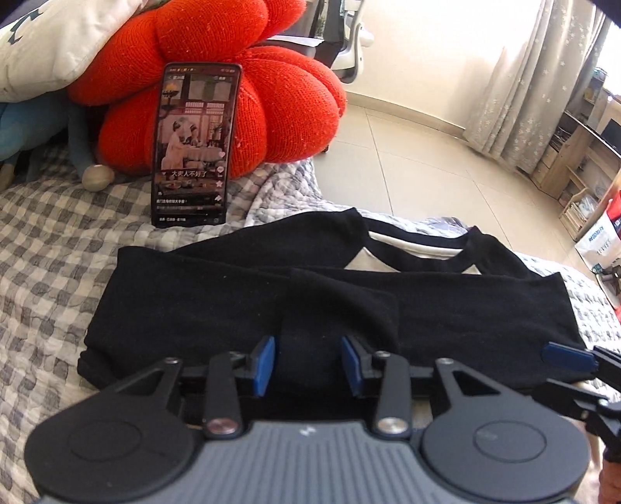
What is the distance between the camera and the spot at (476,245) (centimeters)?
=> 27.1 centimetres
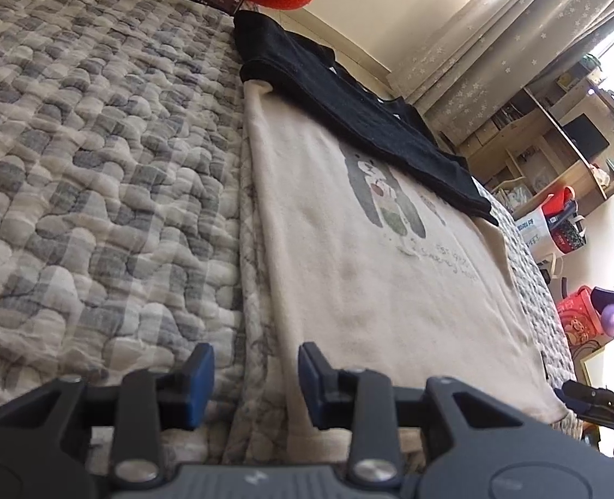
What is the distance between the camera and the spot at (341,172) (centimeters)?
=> 33.1 centimetres
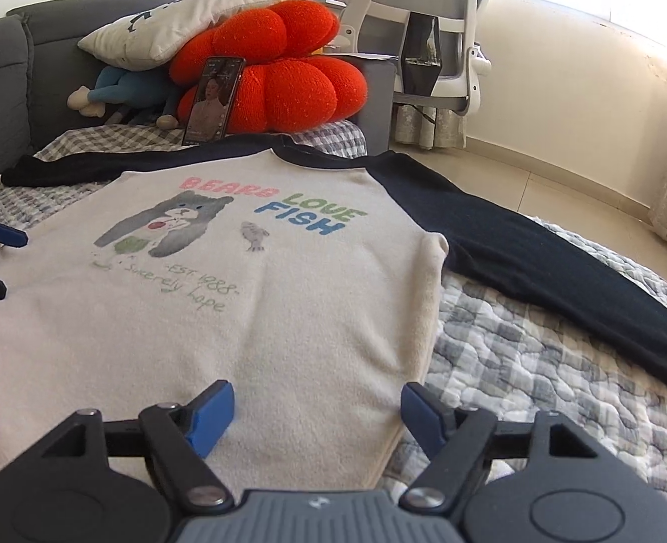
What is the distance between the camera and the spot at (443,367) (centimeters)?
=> 18.4 centimetres
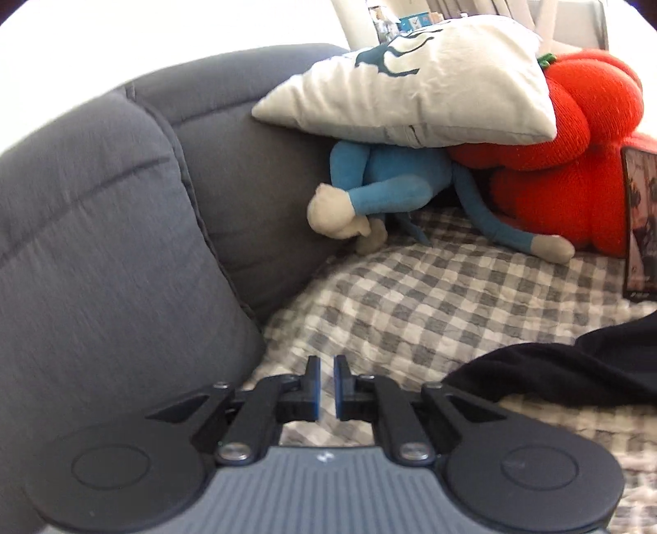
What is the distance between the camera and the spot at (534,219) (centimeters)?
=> 28.0 centimetres
